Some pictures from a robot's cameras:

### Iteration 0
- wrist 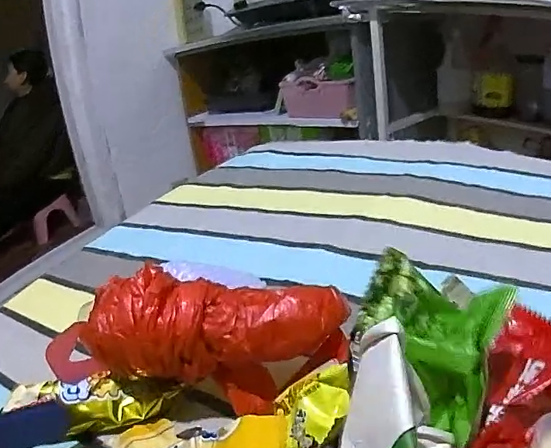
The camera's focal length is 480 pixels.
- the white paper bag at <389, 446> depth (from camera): 10.3 cm
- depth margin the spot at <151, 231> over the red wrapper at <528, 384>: 30.1 cm
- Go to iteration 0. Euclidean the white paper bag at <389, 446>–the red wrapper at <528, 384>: 7.8 cm
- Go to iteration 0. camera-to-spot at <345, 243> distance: 34.6 cm

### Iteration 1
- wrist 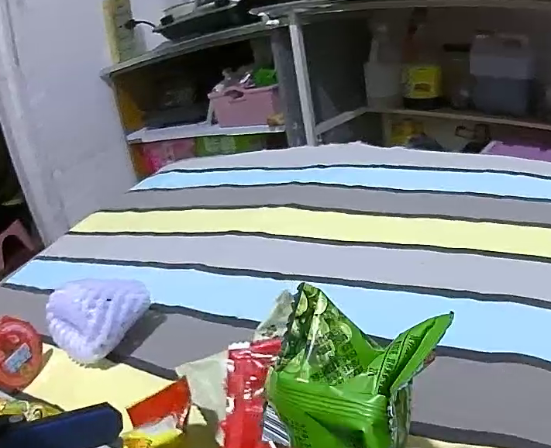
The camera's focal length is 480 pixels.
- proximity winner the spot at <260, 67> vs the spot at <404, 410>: the spot at <404, 410>
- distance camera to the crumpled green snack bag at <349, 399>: 11.2 cm
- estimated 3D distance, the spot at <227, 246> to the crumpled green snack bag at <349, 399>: 27.8 cm
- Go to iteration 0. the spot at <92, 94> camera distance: 137.4 cm
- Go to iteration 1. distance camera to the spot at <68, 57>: 135.9 cm
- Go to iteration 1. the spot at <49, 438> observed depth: 16.9 cm
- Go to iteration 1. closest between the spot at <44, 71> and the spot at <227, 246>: the spot at <227, 246>
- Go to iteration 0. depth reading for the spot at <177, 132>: 157.8 cm
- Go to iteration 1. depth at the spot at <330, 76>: 122.0 cm
